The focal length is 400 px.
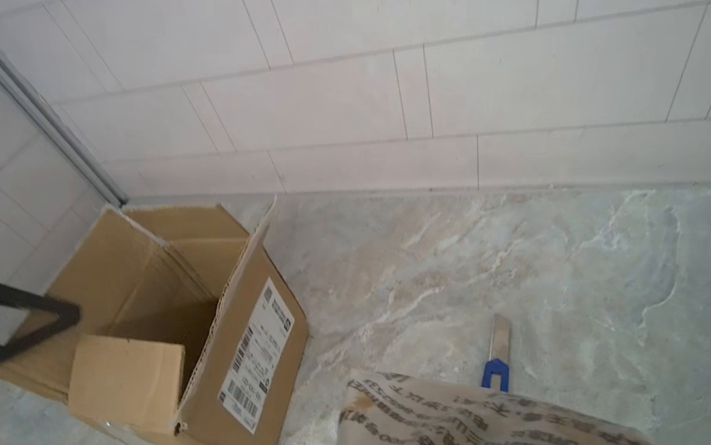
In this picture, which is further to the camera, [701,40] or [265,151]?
[265,151]

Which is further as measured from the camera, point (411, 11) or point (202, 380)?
point (411, 11)

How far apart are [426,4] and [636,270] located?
364 millimetres

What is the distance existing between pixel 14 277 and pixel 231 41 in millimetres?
549

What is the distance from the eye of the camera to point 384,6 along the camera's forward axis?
483 mm

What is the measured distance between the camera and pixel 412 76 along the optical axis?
53.3 centimetres

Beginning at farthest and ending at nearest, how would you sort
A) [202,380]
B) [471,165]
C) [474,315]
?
[471,165] > [474,315] > [202,380]

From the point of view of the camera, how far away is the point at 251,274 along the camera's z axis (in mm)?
373

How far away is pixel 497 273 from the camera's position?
0.490m

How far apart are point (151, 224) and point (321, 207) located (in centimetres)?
29.0

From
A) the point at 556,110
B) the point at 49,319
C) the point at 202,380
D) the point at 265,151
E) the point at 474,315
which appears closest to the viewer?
the point at 202,380

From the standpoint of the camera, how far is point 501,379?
0.395 m

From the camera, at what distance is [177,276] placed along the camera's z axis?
17.79 inches

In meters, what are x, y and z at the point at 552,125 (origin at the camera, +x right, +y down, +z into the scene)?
(0.252, -0.113, 0.530)

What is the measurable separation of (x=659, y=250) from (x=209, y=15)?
609mm

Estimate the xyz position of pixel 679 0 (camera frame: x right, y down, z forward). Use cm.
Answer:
(31.2, -19.7, 41.3)

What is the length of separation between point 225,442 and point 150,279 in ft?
0.610

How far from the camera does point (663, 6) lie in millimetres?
419

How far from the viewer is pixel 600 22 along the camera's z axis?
44.2 centimetres

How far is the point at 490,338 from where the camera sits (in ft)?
1.437

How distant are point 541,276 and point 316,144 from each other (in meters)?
0.374

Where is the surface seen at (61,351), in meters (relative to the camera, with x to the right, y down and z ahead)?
(-0.260, 0.107, 0.340)
